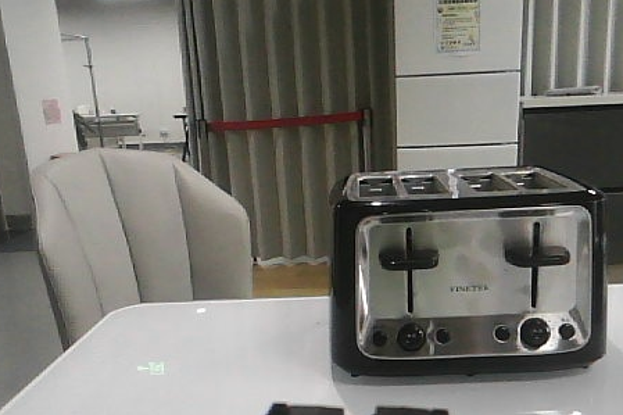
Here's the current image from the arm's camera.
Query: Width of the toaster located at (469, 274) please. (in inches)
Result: It measures about 9.8 in.
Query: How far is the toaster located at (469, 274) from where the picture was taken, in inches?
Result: Around 24.7 in.
